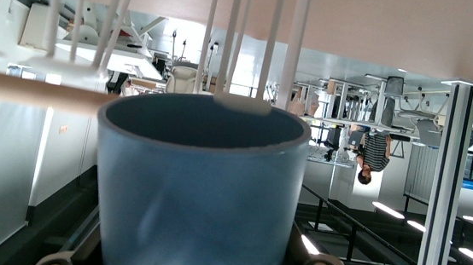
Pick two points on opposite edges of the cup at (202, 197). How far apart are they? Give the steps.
Physical size: about 6.6 cm
Edges: (98, 197), (298, 197)
Size in pixels = 298 - 98 = 200 px
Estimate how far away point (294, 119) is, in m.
0.121
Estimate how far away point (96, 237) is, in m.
0.130
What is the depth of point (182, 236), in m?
0.094
